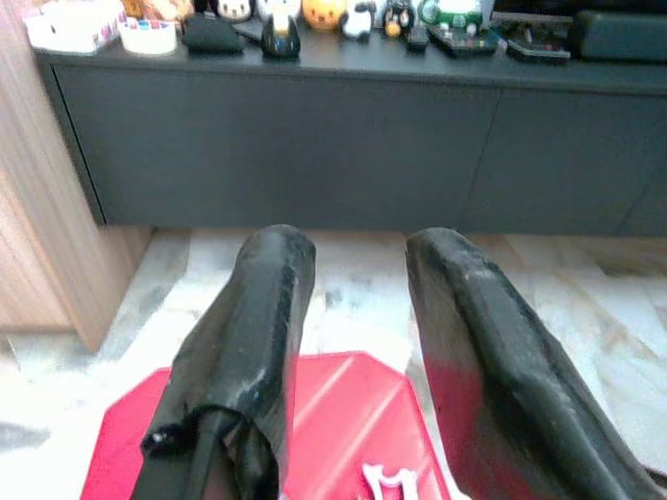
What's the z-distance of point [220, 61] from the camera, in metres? Around 0.716m.
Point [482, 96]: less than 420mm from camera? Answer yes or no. No.
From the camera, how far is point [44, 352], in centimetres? Around 88.5cm.
